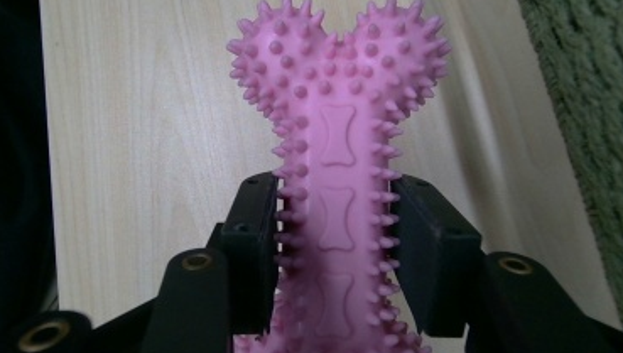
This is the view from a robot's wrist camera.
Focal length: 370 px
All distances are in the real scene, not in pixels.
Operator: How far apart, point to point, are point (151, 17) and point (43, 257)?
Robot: around 18.2 cm
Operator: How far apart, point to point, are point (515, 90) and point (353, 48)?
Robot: around 12.0 cm
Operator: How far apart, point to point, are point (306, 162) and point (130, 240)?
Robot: around 13.4 cm
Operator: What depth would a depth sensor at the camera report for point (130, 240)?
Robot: around 17.5 cm
